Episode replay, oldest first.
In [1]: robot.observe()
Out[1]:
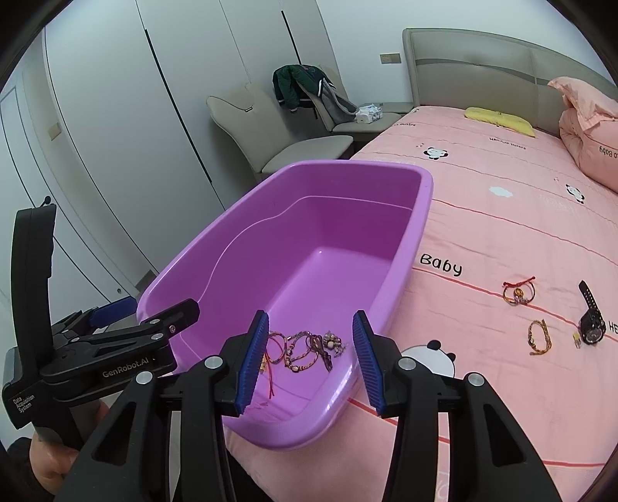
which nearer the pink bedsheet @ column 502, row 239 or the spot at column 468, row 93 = The pink bedsheet @ column 502, row 239
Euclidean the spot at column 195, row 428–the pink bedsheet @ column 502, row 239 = 56cm
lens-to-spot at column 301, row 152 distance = 108cm
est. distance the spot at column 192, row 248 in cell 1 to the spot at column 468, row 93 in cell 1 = 178cm
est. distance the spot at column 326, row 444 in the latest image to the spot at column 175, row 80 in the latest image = 140cm
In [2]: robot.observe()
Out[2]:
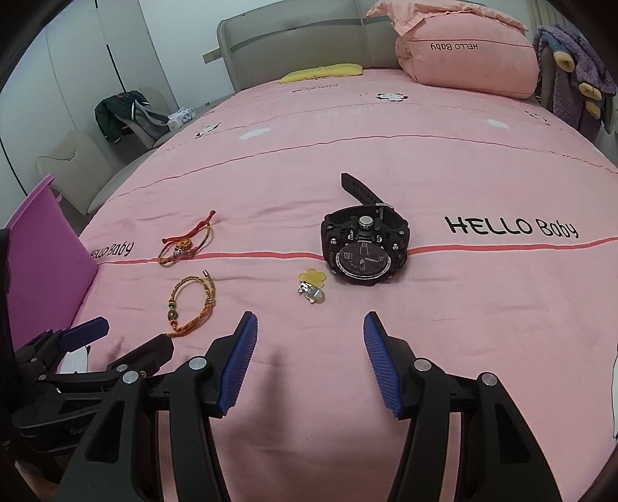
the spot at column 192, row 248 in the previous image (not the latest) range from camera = 28cm
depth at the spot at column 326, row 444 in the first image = 24cm
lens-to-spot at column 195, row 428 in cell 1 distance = 5cm
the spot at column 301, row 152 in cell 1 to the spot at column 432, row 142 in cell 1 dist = 61cm
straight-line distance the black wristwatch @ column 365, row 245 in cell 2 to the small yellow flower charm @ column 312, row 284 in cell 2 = 5cm
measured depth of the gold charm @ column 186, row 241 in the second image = 24cm
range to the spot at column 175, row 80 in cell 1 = 75cm
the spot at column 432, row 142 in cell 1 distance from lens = 79cm
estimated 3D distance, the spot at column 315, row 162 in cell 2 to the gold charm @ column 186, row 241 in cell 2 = 20cm
